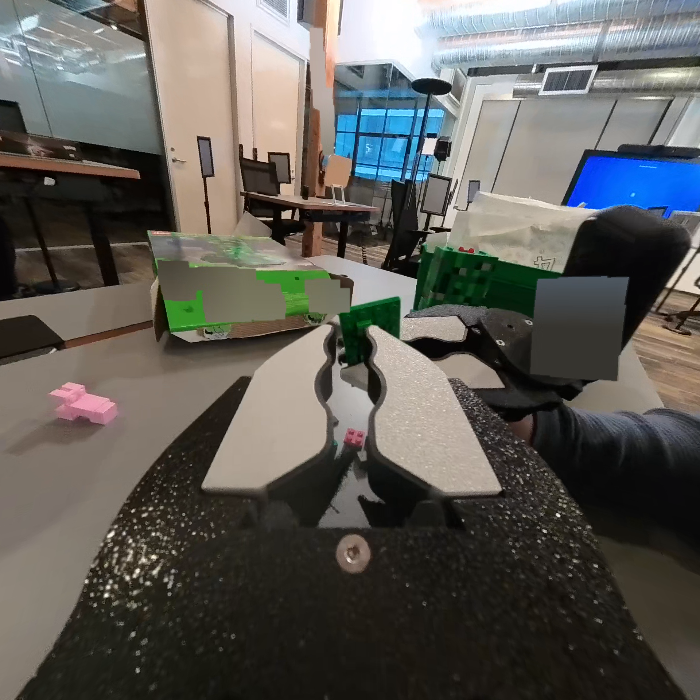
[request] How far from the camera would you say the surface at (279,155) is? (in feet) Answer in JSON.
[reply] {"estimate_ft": 10.7}
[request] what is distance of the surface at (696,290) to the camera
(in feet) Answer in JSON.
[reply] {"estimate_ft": 12.7}
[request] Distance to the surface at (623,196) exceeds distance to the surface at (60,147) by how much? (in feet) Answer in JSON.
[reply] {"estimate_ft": 8.7}
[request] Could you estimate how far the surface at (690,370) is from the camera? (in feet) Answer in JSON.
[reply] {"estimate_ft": 7.6}
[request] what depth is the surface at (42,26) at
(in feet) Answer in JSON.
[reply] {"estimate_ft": 7.6}
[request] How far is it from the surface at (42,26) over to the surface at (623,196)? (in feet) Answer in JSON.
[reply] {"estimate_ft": 20.8}
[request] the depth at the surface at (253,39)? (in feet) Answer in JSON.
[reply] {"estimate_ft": 11.5}
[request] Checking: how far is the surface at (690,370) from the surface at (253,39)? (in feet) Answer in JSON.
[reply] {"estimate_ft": 18.3}
